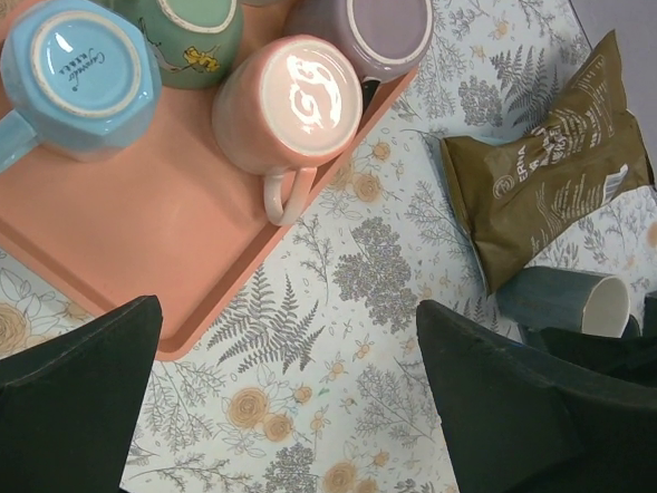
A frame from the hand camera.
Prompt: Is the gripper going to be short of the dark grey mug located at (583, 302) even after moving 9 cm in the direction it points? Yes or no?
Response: yes

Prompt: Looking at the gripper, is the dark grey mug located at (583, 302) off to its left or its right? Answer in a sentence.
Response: The side of the gripper that the dark grey mug located at (583, 302) is on is the right.

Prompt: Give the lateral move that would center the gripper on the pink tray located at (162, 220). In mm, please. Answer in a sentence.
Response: Compared with the fingertips, the pink tray located at (162, 220) sits off to the side by 99 mm left.

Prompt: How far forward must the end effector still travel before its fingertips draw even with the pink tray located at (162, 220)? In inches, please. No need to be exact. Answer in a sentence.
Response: Along the gripper's pointing direction, the pink tray located at (162, 220) lies ahead of the fingertips by 6 in.

